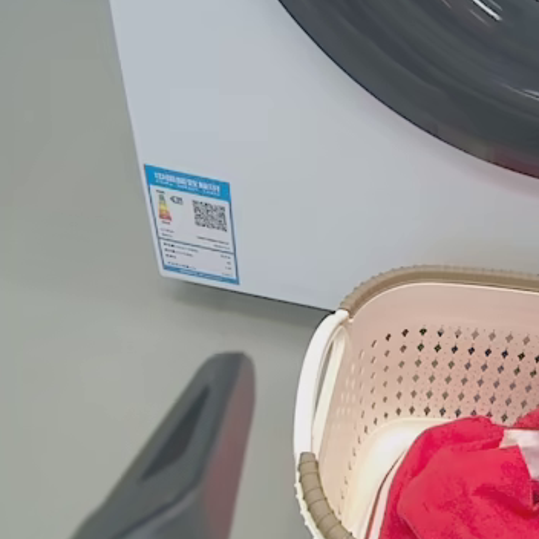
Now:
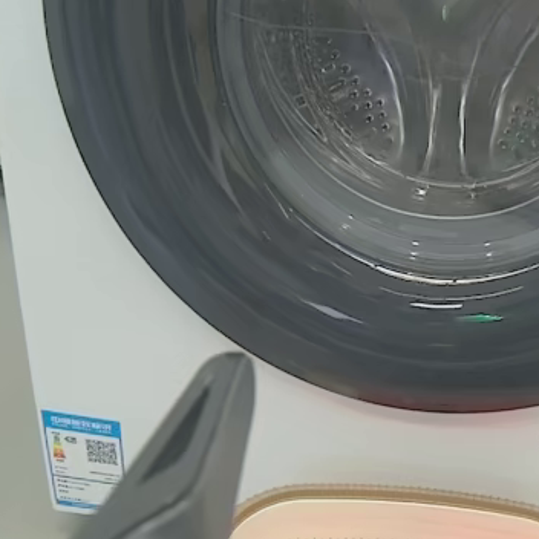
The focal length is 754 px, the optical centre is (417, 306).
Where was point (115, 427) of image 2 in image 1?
[225, 189]
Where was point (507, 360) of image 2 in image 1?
out of view
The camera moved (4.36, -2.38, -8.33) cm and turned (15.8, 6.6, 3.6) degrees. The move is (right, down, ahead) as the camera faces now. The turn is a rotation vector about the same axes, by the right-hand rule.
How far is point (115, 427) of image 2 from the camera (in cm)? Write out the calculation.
Match in image 1: (225, 189)
Lens distortion: small
With the camera's turn undone = (225, 189) rotated by (-15.8, -6.6, -3.6) degrees = (129, 414)
Shift in x = 129 - 115 = 14 px
Pixels from centre = 129 - 417 = -288 px
Depth = (focal length · move right - pixels from centre · move ahead) / shift = (754 · 4.36 - (-288) · (-8.33)) / 14 = (3287.44 - 2399.04) / 14 = 888.4 / 14 = 63.5 cm
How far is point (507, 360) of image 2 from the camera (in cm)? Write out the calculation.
Match in image 1: out of view, so can't triangulate
Depth ≈ 52.6 cm
